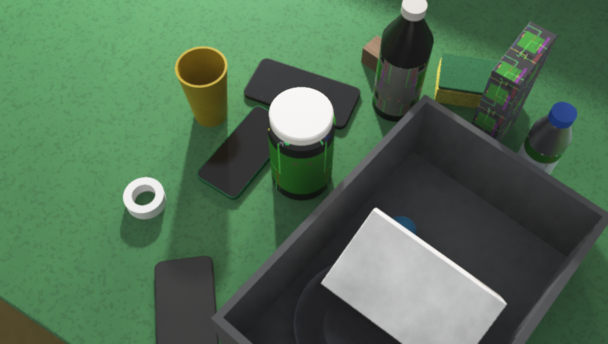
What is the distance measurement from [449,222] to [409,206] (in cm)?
5.5

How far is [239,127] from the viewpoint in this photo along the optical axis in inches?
36.84

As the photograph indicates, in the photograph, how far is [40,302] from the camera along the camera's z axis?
0.82m

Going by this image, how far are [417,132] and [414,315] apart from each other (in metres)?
0.27

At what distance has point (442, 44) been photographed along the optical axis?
1.02m

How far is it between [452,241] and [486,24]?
1.273 ft

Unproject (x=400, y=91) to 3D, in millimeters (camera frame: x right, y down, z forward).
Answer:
(130, -109, 887)

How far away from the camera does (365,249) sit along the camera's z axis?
0.72m

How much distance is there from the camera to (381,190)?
89.1cm

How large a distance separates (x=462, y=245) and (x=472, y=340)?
0.578 ft

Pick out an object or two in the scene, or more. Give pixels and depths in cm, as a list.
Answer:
- phone (239, 156): 91.1 cm
- cup (203, 73): 91.9 cm
- jar (301, 142): 76.2 cm
- bottle (549, 137): 79.6 cm

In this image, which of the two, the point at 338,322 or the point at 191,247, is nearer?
the point at 338,322

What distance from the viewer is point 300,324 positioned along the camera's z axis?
0.78 m

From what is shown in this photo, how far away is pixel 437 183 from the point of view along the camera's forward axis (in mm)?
896

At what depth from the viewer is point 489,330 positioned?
2.609ft

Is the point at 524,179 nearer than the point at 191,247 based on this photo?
Yes

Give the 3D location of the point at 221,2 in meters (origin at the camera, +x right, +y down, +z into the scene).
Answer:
(-0.134, -0.275, 1.067)
